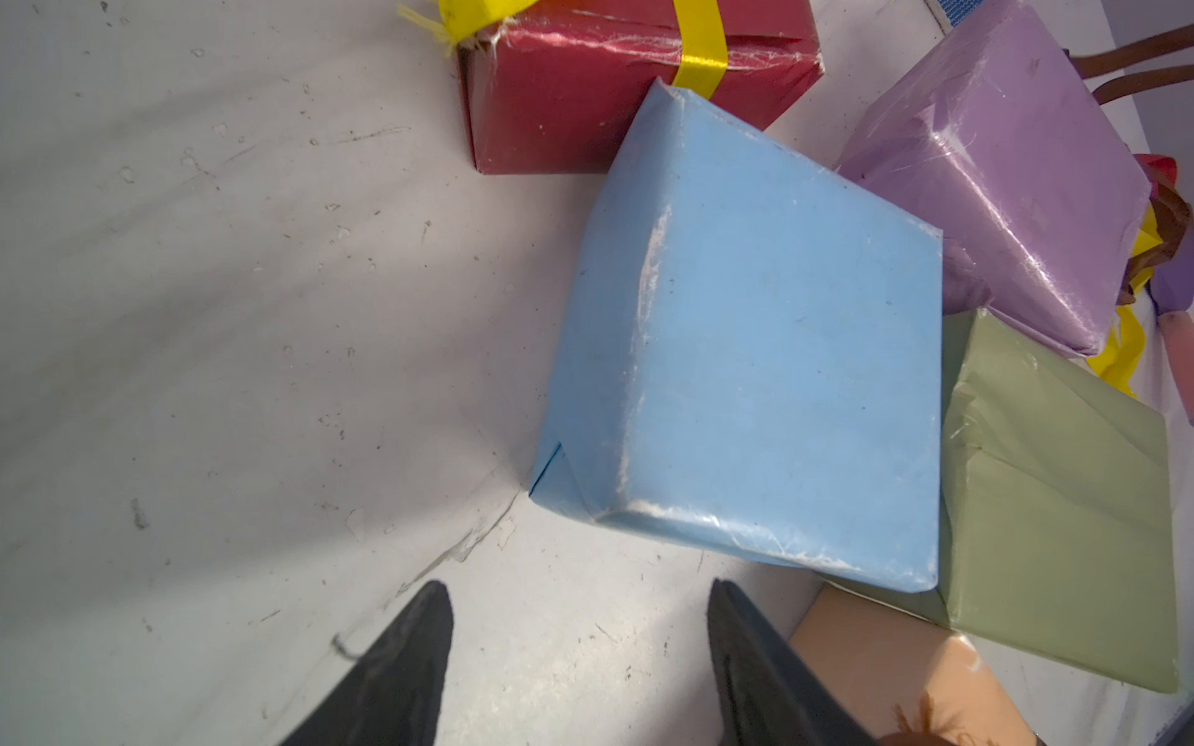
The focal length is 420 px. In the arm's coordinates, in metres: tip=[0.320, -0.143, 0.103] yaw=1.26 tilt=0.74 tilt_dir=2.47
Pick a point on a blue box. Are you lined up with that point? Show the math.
Blue box: pixel (743, 355)
Going straight down, the gripper lands at: (523, 541)
Offset right in the picture ~ 0.051 m
Offset up in the picture ~ 0.060 m
Picture right, in the arm's axes = (cos(yaw), sin(yaw)) = (cos(1.26), sin(1.26)) = (0.306, 0.952)
Picture up, in the arm's axes = (-sin(yaw), cos(yaw)) = (-0.952, 0.306)
Move = offset right * picture right + offset up * picture up = 0.051 * (0.306, 0.952) + 0.060 * (-0.952, 0.306) = (-0.042, 0.067) m
Target = tip + move = (0.320, -0.143) + (-0.042, 0.067) = (0.278, -0.076) m
Distance to move = sqrt((-0.042)**2 + 0.067**2) = 0.079 m
Lined up (within 0.02 m)? 0.079 >= 0.02, so no
